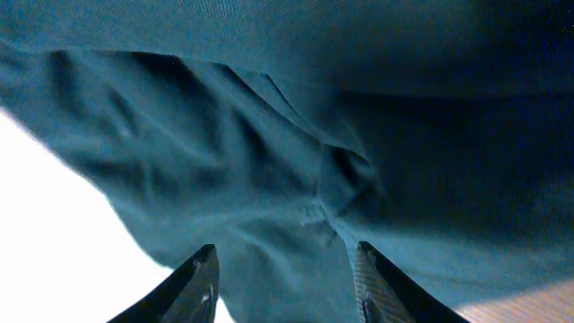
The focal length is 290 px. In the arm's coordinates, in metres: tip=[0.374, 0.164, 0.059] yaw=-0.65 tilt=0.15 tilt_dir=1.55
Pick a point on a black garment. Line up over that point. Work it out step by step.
Black garment: pixel (285, 130)
Spot straight below the gripper: (294, 192)
Gap right in the image ~ -0.005 m
Gap up in the image ~ 0.031 m
Image right, in the arm's axes = (cos(yaw), sin(yaw)) = (cos(-0.65), sin(-0.65)) = (0.796, -0.605)
Image up, in the arm's axes = (-sin(yaw), cos(yaw)) = (0.605, 0.796)
Move = gap right * image right + gap up * image up = -0.005 * (0.796, -0.605) + 0.031 * (0.605, 0.796) = (0.015, 0.028) m
Goal = tip + move = (0.374, 0.164) + (0.015, 0.028) = (0.389, 0.192) m
Distance to move = sqrt(0.015**2 + 0.028**2) = 0.032 m
Lined up before the move (within 0.02 m)? 0.032 >= 0.02, so no
